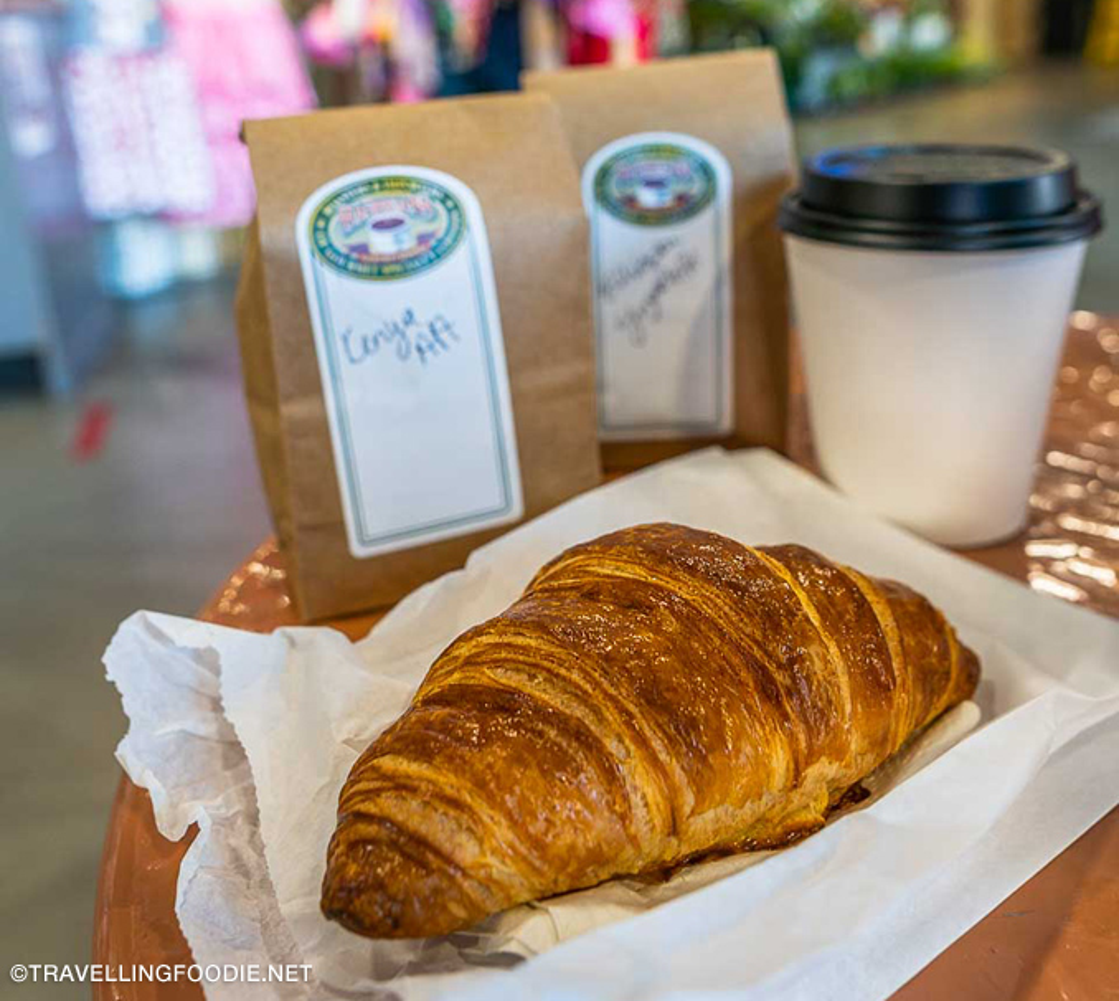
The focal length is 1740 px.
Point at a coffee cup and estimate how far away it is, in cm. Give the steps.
Pixel: (936, 322)
Edges: (933, 537), (939, 144)
Span in the image = √((939 − 933)² + (537 − 144)²) = 393 px
Physical span ≈ 12.1 cm
Distance = focal length × physical span ÷ span in the image = 1740 × 12.1 ÷ 393 = 53.6 cm
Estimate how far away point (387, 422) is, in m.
0.531
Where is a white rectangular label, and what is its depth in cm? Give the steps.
Pixel: (410, 355)
Edges: (380, 167), (436, 537)
Span in the image = √((436 − 380)² + (537 − 167)²) = 374 px
Physical span ≈ 11.3 cm
Distance = focal length × physical span ÷ span in the image = 1740 × 11.3 ÷ 374 = 52.6 cm
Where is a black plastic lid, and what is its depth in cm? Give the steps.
Pixel: (941, 197)
Edges: (786, 197), (1096, 200)
Span in the image = √((1096 − 786)² + (200 − 197)²) = 310 px
Physical span ≈ 9.2 cm
Distance = focal length × physical span ÷ span in the image = 1740 × 9.2 ÷ 310 = 51.6 cm
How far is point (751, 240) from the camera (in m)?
0.598
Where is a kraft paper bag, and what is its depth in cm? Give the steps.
Pixel: (416, 337)
Edges: (382, 605), (436, 104)
Span in the image = √((436 − 382)² + (605 − 104)²) = 504 px
Physical span ≈ 15.3 cm
Distance = focal length × physical span ÷ span in the image = 1740 × 15.3 ÷ 504 = 52.8 cm
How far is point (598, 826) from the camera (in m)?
0.405
